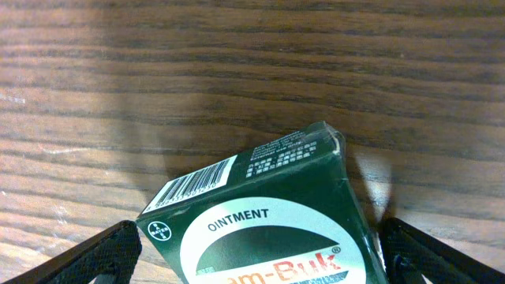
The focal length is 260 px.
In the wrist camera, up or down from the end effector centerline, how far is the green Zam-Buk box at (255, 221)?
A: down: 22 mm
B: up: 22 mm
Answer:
B
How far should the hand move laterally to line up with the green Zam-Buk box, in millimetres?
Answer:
right: 1 mm
